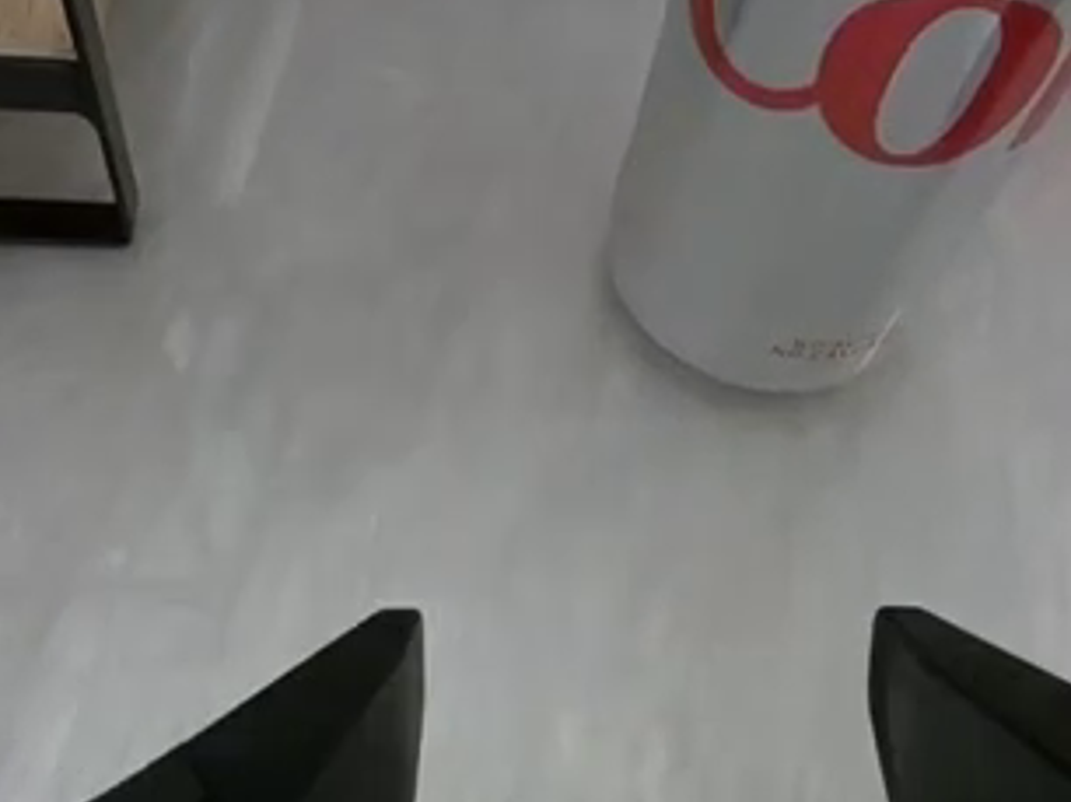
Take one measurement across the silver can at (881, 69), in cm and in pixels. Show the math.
Actual size ≈ 5.7 cm
Opposite edges: (672, 0), (1040, 122)
Size in the image = √((1040 - 672)² + (122 - 0)²) = 388 px
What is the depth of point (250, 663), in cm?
18.9
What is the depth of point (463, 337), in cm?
22.8
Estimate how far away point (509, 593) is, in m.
0.202
